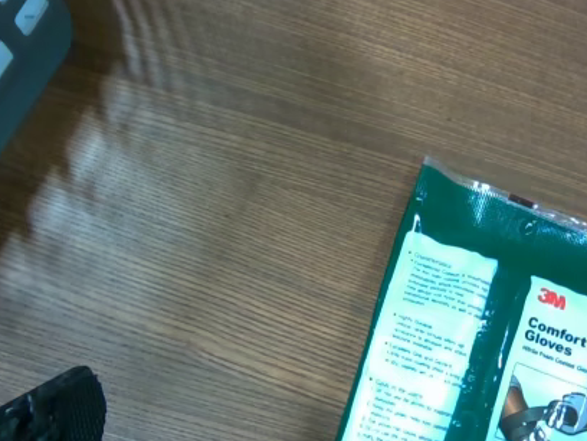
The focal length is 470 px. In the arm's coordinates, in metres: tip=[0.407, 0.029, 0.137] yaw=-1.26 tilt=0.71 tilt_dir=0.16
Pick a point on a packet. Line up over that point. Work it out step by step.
Packet: at (501, 317)
Where the gripper would land: (309, 362)
Offset right in the image: about 0.098 m
Offset up in the image: about 0.023 m
Image right, in the arm's axes = (cos(yaw), sin(yaw)) = (cos(-1.26), sin(-1.26)) = (0.306, -0.952)
Image up, in the arm's axes = (-sin(yaw), cos(yaw)) = (0.952, 0.306)
Move = offset right * image right + offset up * image up = 0.098 * (0.306, -0.952) + 0.023 * (0.952, 0.306) = (0.052, -0.086) m
Target = tip + move = (0.407, 0.029) + (0.052, -0.086) = (0.459, -0.057) m
Length of the move = sqrt(0.052^2 + (-0.086)^2) = 0.100 m
Lined up before the move (within 0.02 m)? 0.100 >= 0.02, so no
